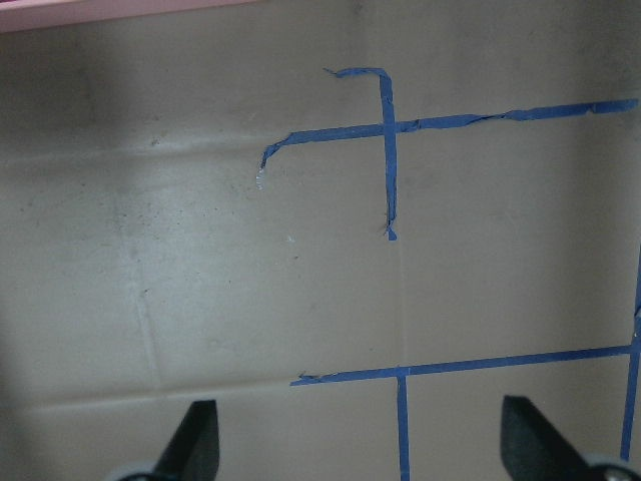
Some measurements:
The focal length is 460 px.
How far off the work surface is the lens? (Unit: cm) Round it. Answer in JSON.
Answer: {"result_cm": 42}
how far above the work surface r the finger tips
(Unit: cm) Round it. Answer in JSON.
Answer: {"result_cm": 28}
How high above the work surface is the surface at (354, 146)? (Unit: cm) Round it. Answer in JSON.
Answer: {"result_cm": 0}
